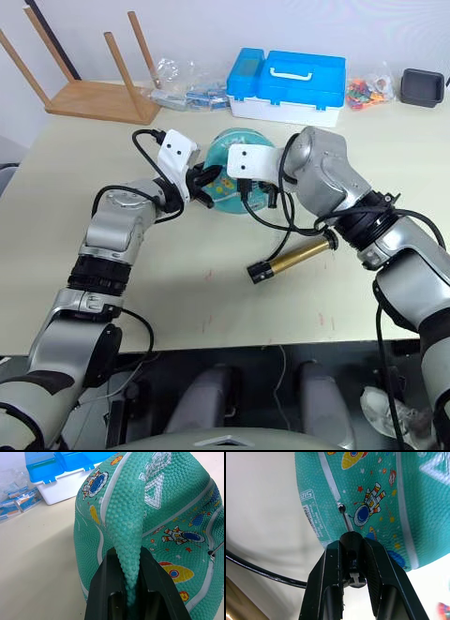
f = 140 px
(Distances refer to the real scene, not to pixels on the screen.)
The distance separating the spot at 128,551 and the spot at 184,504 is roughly 4 in.
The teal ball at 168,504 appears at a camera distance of 5 in.
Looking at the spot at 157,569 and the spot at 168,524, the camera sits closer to the spot at 157,569.
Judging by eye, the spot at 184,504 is 5 in from the camera.
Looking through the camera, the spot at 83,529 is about 5 in away.
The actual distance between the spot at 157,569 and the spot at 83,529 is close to 3 in.
